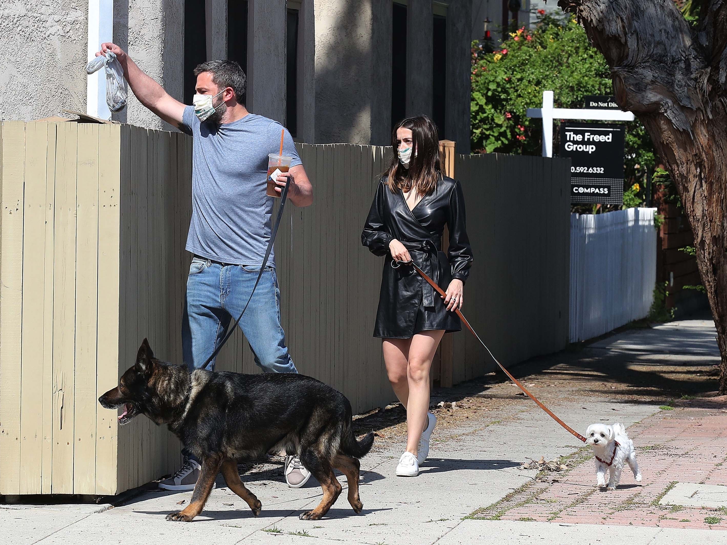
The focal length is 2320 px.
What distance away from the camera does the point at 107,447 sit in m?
11.9

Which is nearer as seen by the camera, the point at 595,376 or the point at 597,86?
the point at 595,376

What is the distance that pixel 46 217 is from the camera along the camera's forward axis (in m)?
11.8

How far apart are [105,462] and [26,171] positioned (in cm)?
154

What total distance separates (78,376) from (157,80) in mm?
7533

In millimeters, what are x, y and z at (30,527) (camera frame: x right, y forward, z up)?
(-1571, 10930, -1204)

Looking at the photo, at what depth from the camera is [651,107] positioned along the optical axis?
21091 millimetres

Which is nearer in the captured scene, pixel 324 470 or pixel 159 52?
pixel 324 470

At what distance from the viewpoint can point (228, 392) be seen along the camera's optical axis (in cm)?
1119

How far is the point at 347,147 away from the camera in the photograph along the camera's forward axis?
58.7 feet

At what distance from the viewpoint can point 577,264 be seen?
103 ft

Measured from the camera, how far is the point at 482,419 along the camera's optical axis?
1880 cm

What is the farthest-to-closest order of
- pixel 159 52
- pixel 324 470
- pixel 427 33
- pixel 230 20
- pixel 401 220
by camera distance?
1. pixel 427 33
2. pixel 230 20
3. pixel 159 52
4. pixel 401 220
5. pixel 324 470

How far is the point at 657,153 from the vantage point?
2336 centimetres

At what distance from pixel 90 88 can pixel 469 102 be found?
1739 cm

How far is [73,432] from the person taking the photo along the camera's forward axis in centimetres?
1191

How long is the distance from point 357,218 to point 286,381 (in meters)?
7.07

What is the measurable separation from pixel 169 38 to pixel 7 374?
789 cm

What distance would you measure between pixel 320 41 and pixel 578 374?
596cm

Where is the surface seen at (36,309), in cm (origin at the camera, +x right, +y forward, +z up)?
(-167, 1184, -19)

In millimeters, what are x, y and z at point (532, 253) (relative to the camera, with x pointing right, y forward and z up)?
(1955, 26807, 219)

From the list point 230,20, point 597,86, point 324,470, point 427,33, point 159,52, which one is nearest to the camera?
point 324,470

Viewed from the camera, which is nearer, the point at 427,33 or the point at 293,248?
the point at 293,248
